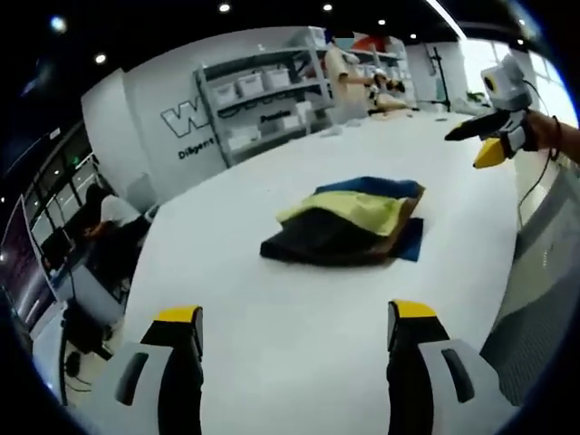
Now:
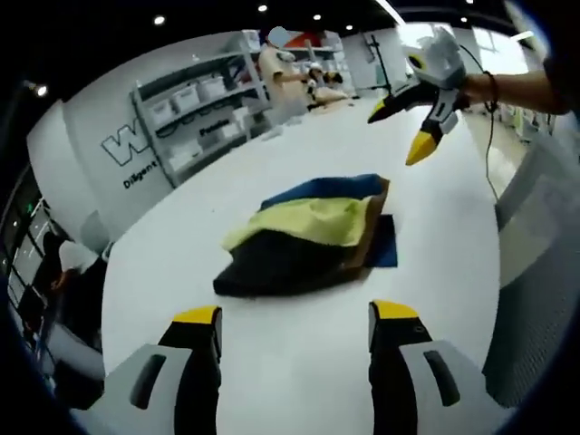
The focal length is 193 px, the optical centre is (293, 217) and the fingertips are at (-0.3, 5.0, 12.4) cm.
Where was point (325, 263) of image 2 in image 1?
[359, 245]
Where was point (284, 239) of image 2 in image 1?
[330, 219]
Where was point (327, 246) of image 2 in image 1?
[365, 230]
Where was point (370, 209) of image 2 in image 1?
[403, 209]
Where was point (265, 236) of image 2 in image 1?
[315, 213]
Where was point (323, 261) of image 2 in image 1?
[358, 243]
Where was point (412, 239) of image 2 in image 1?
[436, 243]
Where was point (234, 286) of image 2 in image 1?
[279, 250]
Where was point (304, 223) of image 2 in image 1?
[350, 208]
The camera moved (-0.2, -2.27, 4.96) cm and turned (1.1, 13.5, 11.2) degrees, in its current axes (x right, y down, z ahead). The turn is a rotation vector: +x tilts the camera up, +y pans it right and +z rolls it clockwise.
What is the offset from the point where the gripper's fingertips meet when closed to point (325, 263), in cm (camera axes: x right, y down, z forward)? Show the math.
In image 1: (359, 245)
Lens distortion: small
With the camera's turn undone = (359, 245) rotated by (-1.1, -13.5, -11.2) degrees = (316, 239)
Disparity in y = 239 - 263 = -24 px
Pixels from centre = 239 - 217 = 22 px
Depth = (focal length * move down - pixels from centre * move ahead) / disparity = (193 * (-2.27) - 22 * 4.96) / (-24) = (-438.11 - 109.12) / (-24) = -547.23 / (-24) = 22.8 cm
Right of the camera: about 3.9 cm
Down from the camera: about 5.7 cm
From the fingertips = (right, down, depth) - fingertips = (3.9, 5.7, 22.8) - (-0.3, 5.0, 12.4) = (4.2, 0.7, 10.4) cm
Between the fingers? no
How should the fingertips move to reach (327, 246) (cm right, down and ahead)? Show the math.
In image 1: (365, 230)
Lens distortion: small
With the camera's turn undone = (365, 230) rotated by (-1.1, -13.5, -11.2) degrees = (318, 224)
Disparity in y = 224 - 246 = -22 px
Pixels from centre = 224 - 217 = 7 px
Depth = (focal length * move down - pixels from centre * move ahead) / disparity = (193 * (-2.27) - 7 * 4.96) / (-22) = (-438.11 - 34.72) / (-22) = -472.83 / (-22) = 21.5 cm
Right of the camera = (x - centre x) * depth / focal length = (327 - 293) * 21.5 / 193 = 3.8 cm
Down from the camera = (y - centre y) * depth / focal length = (246 - 217) * 21.5 / 193 = 3.2 cm
From the fingertips = (right, down, depth) - fingertips = (3.8, 3.2, 21.5) - (-0.3, 5.0, 12.4) = (4.1, -1.8, 9.1) cm
Between the fingers? no
